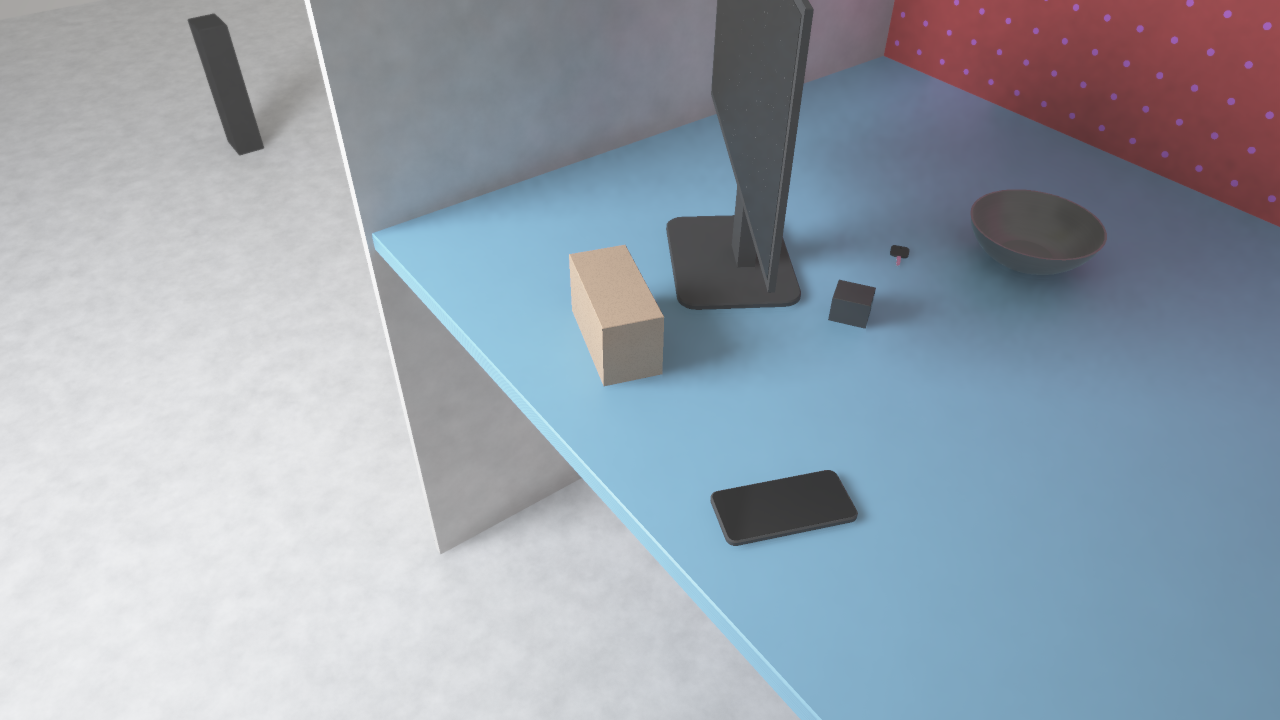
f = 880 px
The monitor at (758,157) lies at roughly 100.8 cm from the camera.
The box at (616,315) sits 102.6 cm from the camera.
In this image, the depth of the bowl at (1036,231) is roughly 131.2 cm.
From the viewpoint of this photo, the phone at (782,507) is 92.1 cm away.
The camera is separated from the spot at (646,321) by 102.1 cm.
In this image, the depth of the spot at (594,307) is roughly 103.7 cm.
